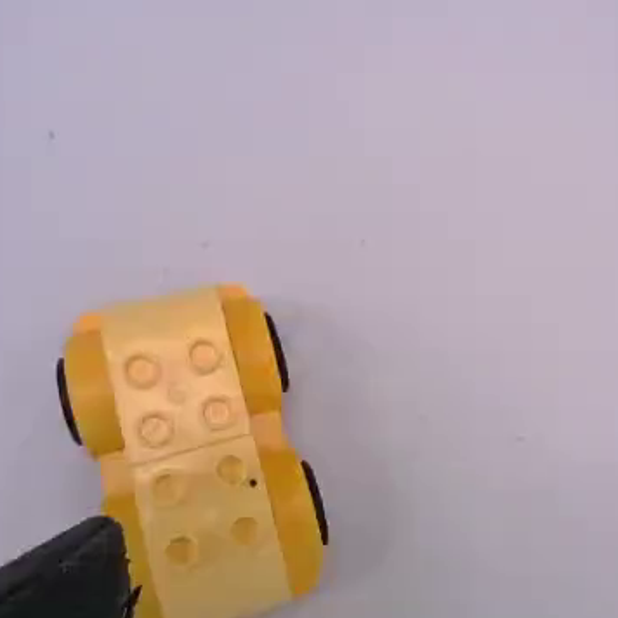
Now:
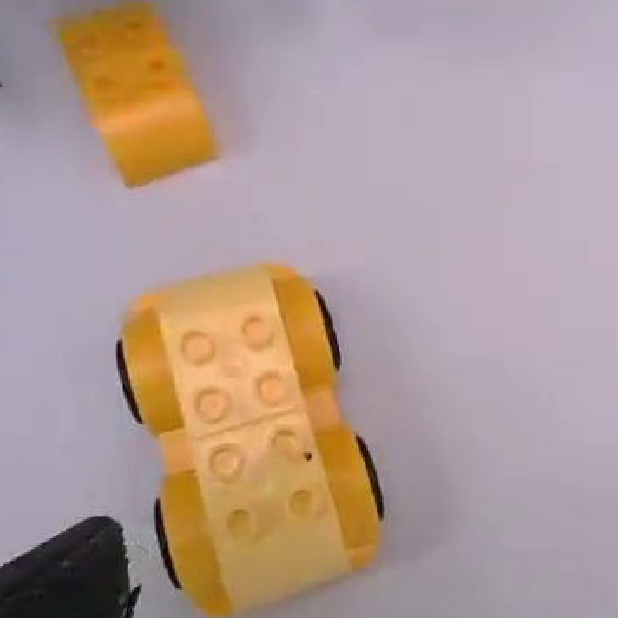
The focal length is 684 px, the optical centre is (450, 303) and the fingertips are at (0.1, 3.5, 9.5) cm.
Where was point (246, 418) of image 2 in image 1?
[190, 444]
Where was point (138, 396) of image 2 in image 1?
[78, 418]
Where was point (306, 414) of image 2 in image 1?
[252, 439]
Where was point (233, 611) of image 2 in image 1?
out of view
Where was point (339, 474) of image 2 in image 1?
[283, 502]
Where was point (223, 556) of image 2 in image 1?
[161, 586]
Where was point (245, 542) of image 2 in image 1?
[185, 571]
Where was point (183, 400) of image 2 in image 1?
[124, 423]
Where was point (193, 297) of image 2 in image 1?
[139, 319]
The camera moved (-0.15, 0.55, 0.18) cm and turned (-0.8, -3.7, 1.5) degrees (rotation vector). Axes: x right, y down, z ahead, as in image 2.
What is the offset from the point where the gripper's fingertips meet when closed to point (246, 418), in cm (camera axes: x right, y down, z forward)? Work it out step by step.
In image 1: (190, 444)
Lens distortion: small
Without the rotation = (190, 444) rotated by (0.8, 3.7, -1.5) degrees = (244, 437)
Disparity in y = 437 − 418 = 19 px
Pixels from centre = 437 − 303 = 134 px
Depth = (focal length × move down − pixels from centre × move ahead) / disparity = (684 × 0.55 − 134 × 0.18) / 19 = (376.2 − 24.12) / 19 = 352.08 / 19 = 18.5 cm
Right of the camera = (x − centre x) × depth / focal length = (246 − 450) × 18.5 / 684 = -5.5 cm
Down from the camera = (y − centre y) × depth / focal length = (418 − 303) × 18.5 / 684 = 3.1 cm
Offset = (right, down, depth) − fingertips = (-5.5, 3.1, 18.5) − (0.1, 3.5, 9.5) = (-5.6, -0.4, 9.0) cm
Between the fingers? no
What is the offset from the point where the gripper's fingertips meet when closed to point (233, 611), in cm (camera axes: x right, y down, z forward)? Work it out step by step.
In image 1: out of view, so can't triangulate
Depth ≈ 18.4 cm
Right of the camera = (x − centre x) × depth / focal length = (233 − 450) × 18.4 / 684 = -5.8 cm
Down from the camera = (y − centre y) × depth / focal length = (611 − 303) × 18.4 / 684 = 8.3 cm
Offset = (right, down, depth) − fingertips = (-5.8, 8.3, 18.4) − (0.1, 3.5, 9.5) = (-5.9, 4.8, 8.9) cm
Between the fingers? no
